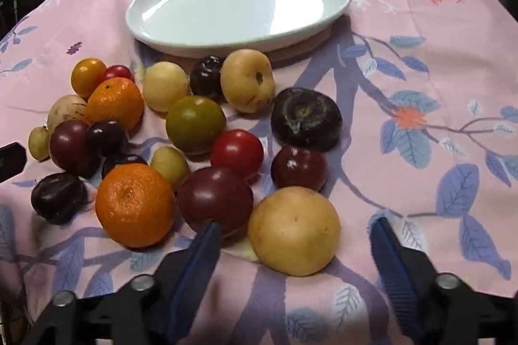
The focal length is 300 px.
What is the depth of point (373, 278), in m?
0.130
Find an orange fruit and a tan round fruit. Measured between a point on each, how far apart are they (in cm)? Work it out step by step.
Orange fruit: pixel (135, 200), depth ~ 13.1 cm
Tan round fruit: pixel (293, 230), depth ~ 13.1 cm
Offset in the image plane ~ 8.0 cm
Depth offset = 13.1 - 13.1 = 0.0 cm
Total distance = sqrt(offset in the image plane**2 + depth offset**2) = sqrt(8.0**2 + 0.0**2) = 8.0 cm
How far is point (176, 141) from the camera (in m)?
0.179
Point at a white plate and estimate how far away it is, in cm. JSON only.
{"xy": [266, 4], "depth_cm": 31.9}
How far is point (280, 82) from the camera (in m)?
0.243
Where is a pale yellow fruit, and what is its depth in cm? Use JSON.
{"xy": [164, 84], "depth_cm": 19.6}
